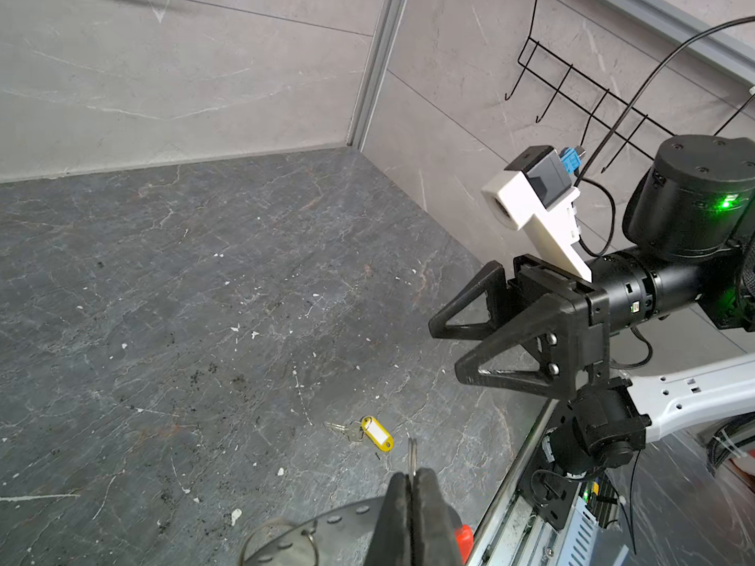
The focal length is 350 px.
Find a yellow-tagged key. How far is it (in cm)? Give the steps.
Position in the image: (374, 429)
Edge pixels: (363, 418), (391, 448)
Apparent span = √((391 - 363)² + (448 - 418)²) = 41 px
Physical span ≈ 4.8 cm
Depth = focal length × physical span / apparent span = 350 × 4.8 / 41 = 41.0 cm
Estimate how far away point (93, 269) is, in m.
0.432
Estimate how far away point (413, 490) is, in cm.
8.3
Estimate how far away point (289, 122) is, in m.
0.764
